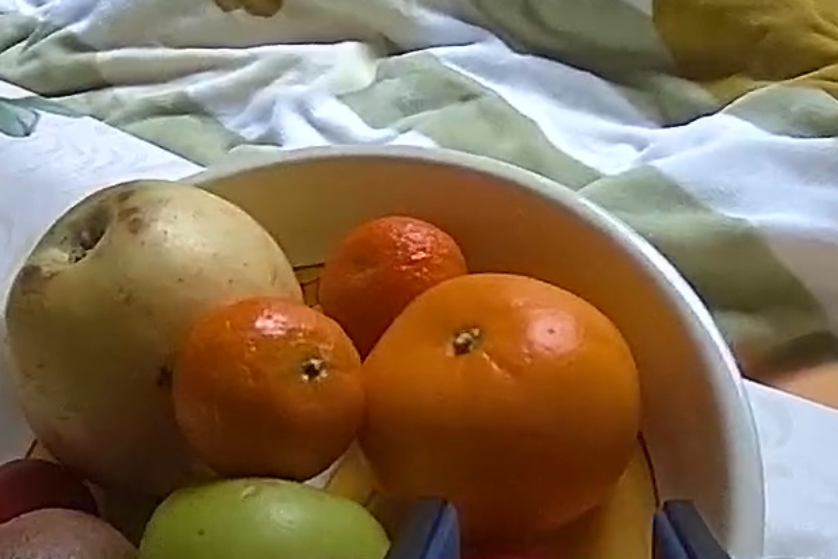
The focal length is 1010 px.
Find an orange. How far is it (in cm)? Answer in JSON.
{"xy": [498, 383], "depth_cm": 18.8}
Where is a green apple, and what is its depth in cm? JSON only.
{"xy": [211, 536], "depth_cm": 16.4}
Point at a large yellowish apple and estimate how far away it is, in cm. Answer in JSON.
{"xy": [107, 298], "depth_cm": 19.3}
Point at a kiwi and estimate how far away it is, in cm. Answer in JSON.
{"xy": [31, 554], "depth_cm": 16.9}
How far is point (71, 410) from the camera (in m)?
0.197
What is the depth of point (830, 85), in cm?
52.6
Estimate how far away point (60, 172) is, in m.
0.324
